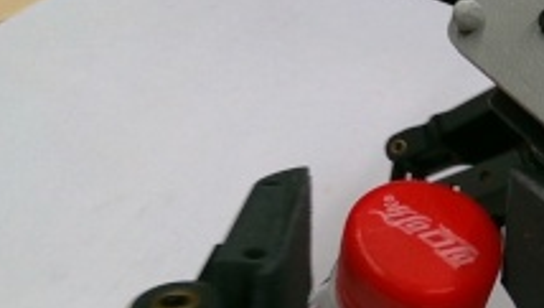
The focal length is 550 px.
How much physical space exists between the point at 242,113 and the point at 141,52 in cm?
10.6

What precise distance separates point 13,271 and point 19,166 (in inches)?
3.18

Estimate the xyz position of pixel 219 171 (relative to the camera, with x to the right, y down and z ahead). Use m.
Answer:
(-0.033, 0.013, 0.383)

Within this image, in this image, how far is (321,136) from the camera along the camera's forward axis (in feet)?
1.321

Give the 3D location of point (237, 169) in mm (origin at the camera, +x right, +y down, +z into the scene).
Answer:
(-22, 11, 384)

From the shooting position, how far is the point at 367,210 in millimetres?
105

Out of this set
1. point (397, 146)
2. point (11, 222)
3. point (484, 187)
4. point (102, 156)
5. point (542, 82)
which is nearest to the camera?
point (542, 82)

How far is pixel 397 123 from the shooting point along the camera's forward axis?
16.15 inches

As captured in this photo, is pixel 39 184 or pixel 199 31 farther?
pixel 199 31

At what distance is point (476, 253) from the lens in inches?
3.52

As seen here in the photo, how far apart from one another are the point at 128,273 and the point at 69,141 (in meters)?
0.118

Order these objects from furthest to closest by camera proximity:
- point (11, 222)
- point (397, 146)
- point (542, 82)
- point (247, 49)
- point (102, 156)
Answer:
point (247, 49) > point (102, 156) > point (11, 222) > point (397, 146) > point (542, 82)

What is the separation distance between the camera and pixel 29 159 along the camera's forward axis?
0.396 metres

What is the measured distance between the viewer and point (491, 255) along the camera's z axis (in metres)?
0.090

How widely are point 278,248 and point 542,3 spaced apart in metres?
0.062

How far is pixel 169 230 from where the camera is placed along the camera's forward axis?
13.90 inches

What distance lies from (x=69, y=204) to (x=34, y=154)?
53mm

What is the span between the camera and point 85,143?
403mm

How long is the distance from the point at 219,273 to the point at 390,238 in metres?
0.037

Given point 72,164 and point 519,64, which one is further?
point 72,164

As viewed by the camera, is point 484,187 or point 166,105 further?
point 166,105

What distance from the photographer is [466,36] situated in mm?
101

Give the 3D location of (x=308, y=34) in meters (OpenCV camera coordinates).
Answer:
(0.033, -0.101, 0.483)
